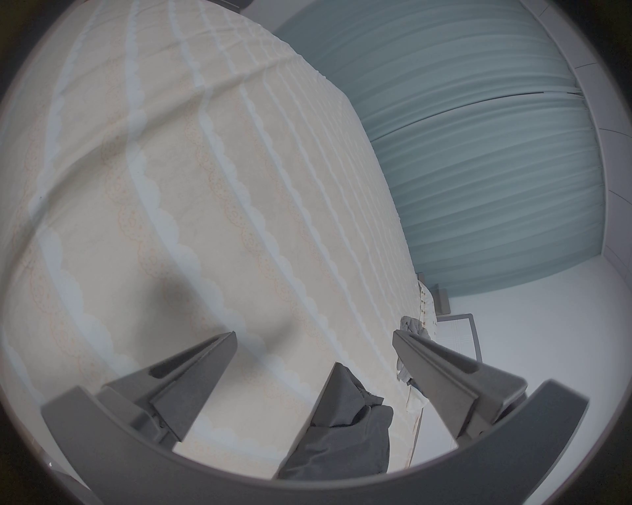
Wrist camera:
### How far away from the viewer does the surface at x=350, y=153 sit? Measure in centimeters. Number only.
48.4

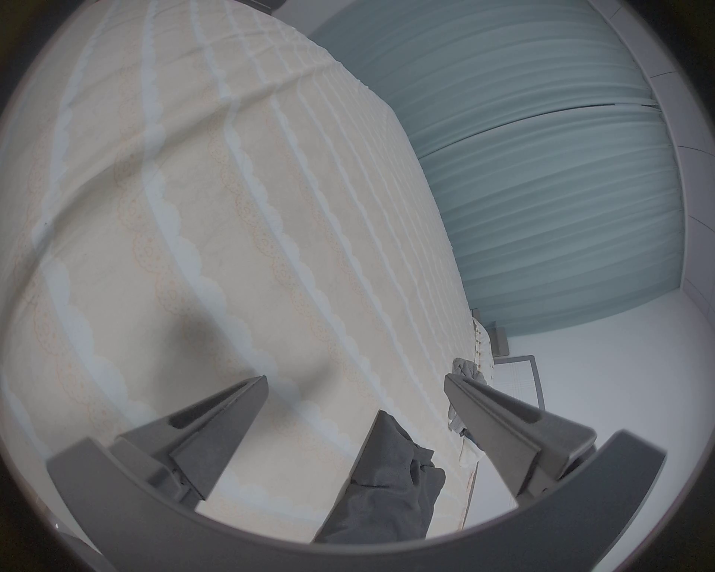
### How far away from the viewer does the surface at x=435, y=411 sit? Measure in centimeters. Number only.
36.2

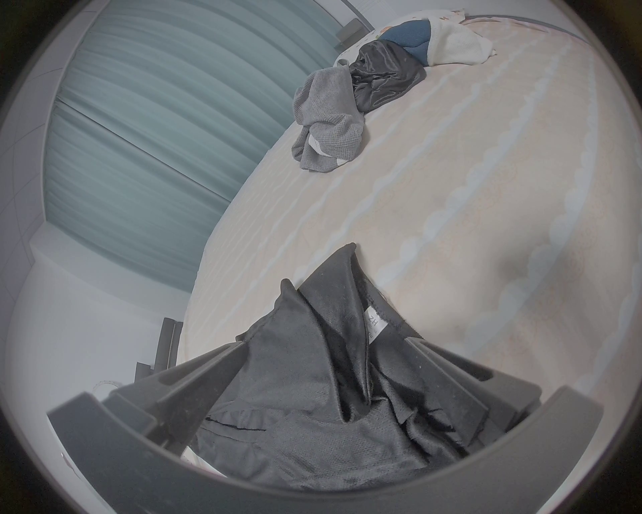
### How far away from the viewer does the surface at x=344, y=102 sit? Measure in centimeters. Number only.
23.6

